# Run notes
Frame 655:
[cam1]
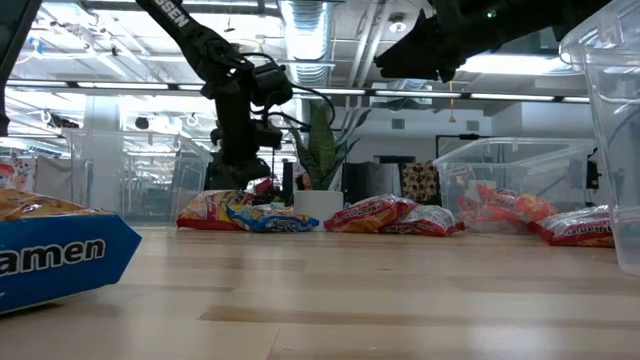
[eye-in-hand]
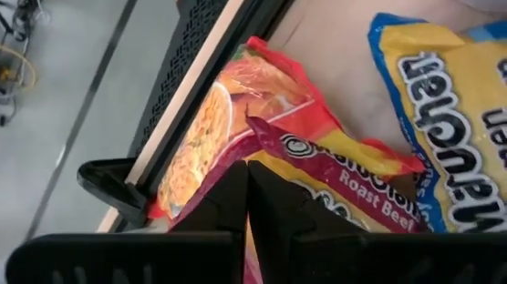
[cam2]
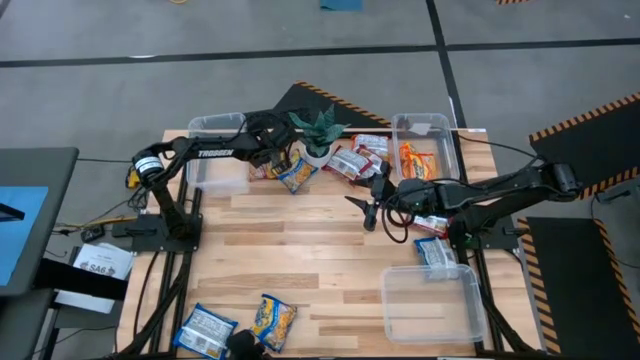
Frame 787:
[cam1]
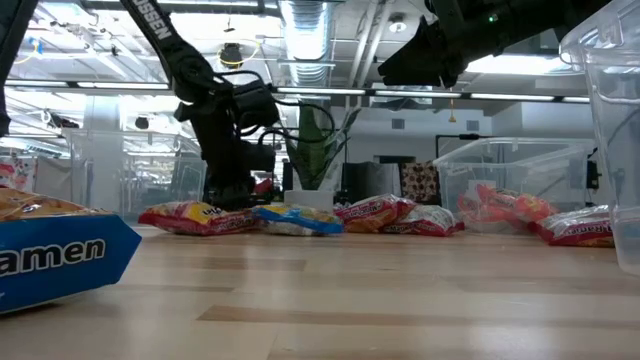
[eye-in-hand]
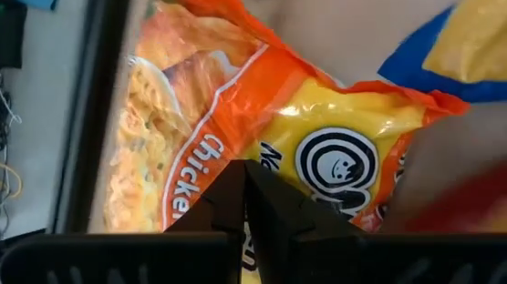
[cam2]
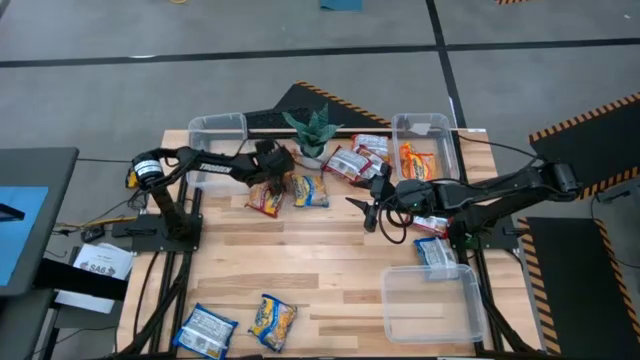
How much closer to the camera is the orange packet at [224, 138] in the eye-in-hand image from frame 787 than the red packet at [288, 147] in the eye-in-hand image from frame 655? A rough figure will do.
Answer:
4 cm
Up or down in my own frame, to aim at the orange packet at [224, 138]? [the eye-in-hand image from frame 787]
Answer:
up
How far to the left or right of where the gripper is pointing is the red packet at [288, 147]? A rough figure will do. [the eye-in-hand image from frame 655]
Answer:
2 cm right
